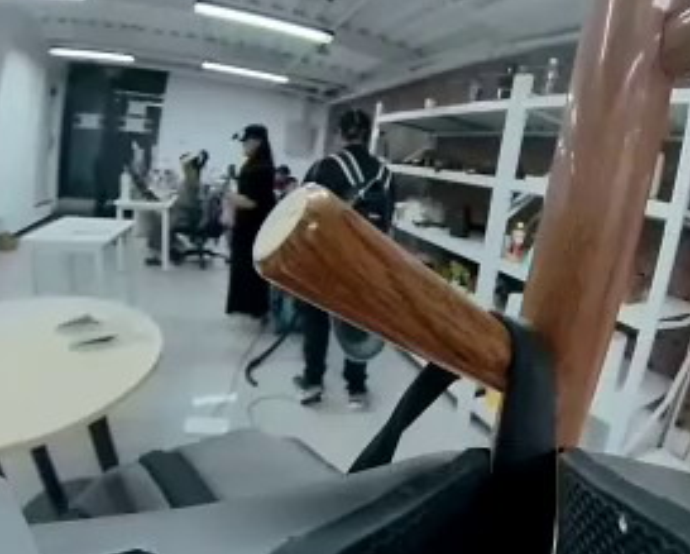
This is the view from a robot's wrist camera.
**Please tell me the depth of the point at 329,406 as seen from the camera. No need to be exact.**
8 feet

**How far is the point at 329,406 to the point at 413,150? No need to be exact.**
8 feet

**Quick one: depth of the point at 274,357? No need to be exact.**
9 feet

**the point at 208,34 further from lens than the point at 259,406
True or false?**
True

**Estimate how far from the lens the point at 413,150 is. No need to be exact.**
12 feet

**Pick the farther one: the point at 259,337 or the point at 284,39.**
The point at 284,39

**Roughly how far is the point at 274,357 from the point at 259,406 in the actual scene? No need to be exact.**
2 feet

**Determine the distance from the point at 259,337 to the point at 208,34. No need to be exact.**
14 feet

